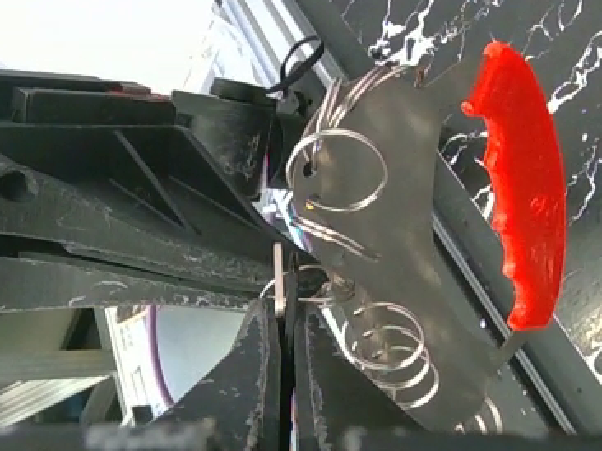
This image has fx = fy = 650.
1. Tell me the distance from the camera to the spot at pixel x=138, y=18.
Options: 745 mm | 404 mm
745 mm
2. Okay, the spot at pixel x=275, y=56 versus the spot at pixel x=111, y=203: which one's closer to the camera?
Options: the spot at pixel x=111, y=203 | the spot at pixel x=275, y=56
the spot at pixel x=111, y=203
3. The spot at pixel x=545, y=358 nearer to the lens than the spot at pixel x=334, y=201?
Options: No | Yes
No
4. The spot at pixel x=596, y=278 — depth?
Options: 619 mm | 356 mm | 1076 mm
356 mm
5. Quick check: how far is the spot at pixel x=138, y=18 from the spot at pixel x=275, y=56?
Options: 67 mm | 119 mm | 371 mm | 210 mm
210 mm
6. What's the distance from my viewpoint to the spot at pixel x=30, y=246?
Options: 93 mm | 166 mm | 534 mm | 298 mm
166 mm
7. Find the distance between the spot at pixel x=30, y=246 and the spot at pixel x=545, y=358.
Options: 200 mm | 314 mm
314 mm
8. Between the spot at pixel x=111, y=203 and the spot at pixel x=596, y=278, how far is it?
Options: 418 mm | 286 mm
286 mm
